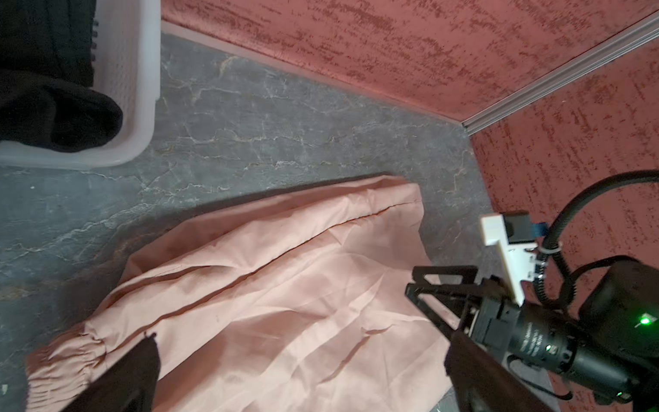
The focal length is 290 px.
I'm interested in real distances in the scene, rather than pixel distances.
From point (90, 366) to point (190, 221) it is 155 millimetres.
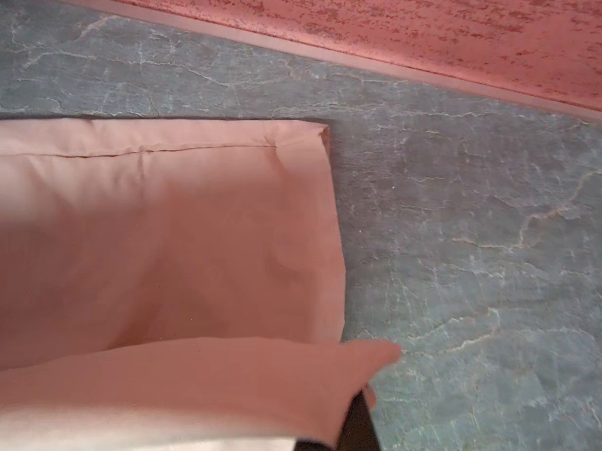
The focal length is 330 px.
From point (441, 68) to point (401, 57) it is 52 millimetres.
